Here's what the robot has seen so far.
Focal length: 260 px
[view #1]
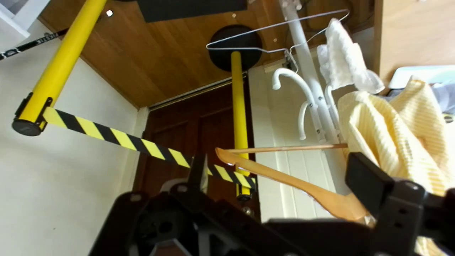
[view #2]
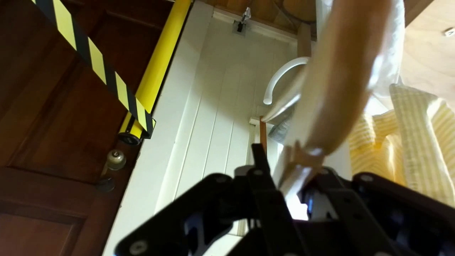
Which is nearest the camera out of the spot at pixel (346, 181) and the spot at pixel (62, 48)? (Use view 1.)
The spot at pixel (346, 181) is closer.
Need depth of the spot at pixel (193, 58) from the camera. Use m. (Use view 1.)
Close to 1.73 m.
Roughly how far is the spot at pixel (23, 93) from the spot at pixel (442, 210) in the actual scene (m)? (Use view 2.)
1.27 m
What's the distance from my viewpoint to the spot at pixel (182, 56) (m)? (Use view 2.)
About 1.25 m.
